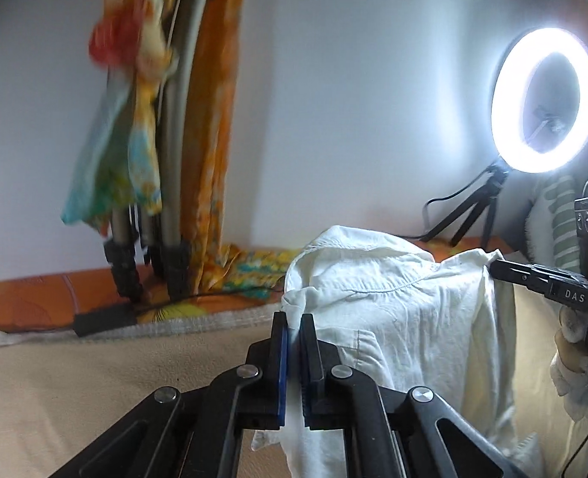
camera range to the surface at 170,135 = 154 mm
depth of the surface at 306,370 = 79 mm
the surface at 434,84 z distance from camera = 248 mm
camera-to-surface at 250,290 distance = 271 mm
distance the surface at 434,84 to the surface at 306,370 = 332 mm
